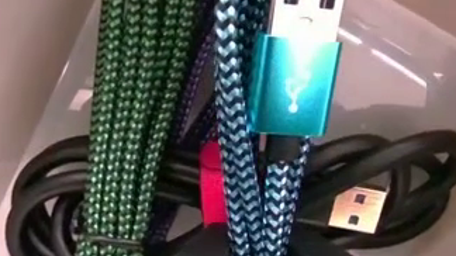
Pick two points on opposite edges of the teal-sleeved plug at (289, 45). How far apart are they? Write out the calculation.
Actual size ≈ 1.6 cm
Opposite edges: (256, 41), (340, 52)
Size in the image = √((340 − 256)² + (52 − 41)²) = 85 px
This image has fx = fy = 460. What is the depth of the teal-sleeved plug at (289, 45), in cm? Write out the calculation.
Distance from the camera = focal length × actual size ÷ size in the image = 460 × 1.6 ÷ 85 = 8.7 cm
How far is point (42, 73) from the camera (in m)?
0.135
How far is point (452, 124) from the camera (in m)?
0.135
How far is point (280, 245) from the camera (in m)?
0.093
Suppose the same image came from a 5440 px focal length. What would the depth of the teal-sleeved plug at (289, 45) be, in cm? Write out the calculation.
Distance from the camera = focal length × actual size ÷ size in the image = 5440 × 1.6 ÷ 85 = 102.4 cm
